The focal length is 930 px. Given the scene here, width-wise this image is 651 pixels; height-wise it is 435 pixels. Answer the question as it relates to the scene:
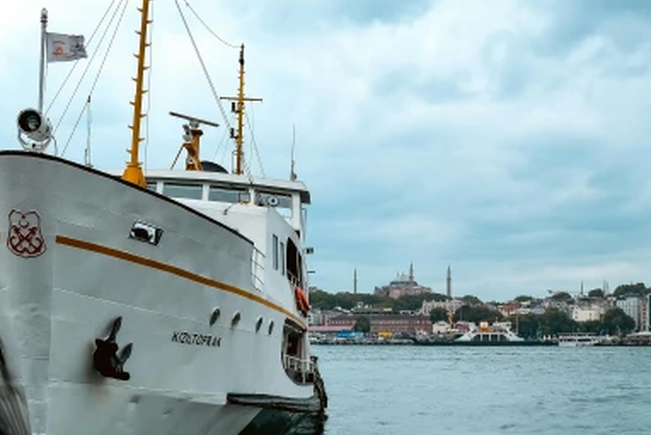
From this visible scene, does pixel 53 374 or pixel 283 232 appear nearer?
pixel 53 374

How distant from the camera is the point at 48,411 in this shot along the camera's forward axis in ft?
42.7

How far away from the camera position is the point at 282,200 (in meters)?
23.2

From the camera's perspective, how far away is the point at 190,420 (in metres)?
15.3

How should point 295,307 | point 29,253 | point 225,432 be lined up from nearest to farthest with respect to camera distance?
point 29,253 < point 225,432 < point 295,307

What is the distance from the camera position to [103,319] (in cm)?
1334

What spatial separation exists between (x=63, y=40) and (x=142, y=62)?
140 cm

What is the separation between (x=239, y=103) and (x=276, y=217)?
33.8 feet

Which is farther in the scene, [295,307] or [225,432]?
[295,307]

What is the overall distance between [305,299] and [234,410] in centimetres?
711

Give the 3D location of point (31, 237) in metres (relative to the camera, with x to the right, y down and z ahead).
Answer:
(-3.85, 0.28, 12.81)

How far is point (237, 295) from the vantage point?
15.9 metres

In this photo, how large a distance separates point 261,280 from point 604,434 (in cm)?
1334

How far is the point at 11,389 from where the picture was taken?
13541mm

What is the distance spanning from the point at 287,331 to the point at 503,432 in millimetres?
9143

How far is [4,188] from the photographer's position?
12918mm

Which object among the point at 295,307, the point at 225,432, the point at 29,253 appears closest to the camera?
the point at 29,253

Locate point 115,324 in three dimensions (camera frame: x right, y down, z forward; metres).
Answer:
(-2.90, 1.50, 13.36)

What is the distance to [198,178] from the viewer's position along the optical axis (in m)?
20.5

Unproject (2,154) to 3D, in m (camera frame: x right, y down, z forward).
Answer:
(-4.17, -0.82, 12.69)

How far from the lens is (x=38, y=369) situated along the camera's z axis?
1297cm

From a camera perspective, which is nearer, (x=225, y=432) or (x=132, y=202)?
(x=132, y=202)

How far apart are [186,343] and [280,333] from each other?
4.77m
